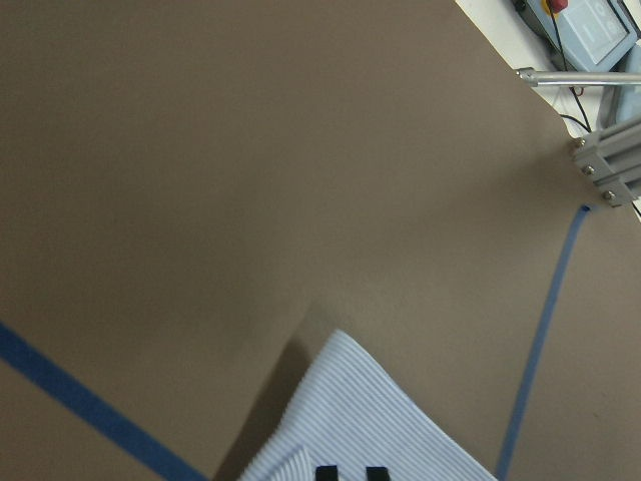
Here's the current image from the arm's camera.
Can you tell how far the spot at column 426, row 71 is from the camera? 14.1 inches from the camera.
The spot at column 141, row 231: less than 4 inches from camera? Nope.
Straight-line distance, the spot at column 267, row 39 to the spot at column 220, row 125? Best guess: 2.9 inches.
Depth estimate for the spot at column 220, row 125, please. Looks like 10.2 inches.
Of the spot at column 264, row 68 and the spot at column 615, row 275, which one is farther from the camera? The spot at column 615, row 275, it's more distant.
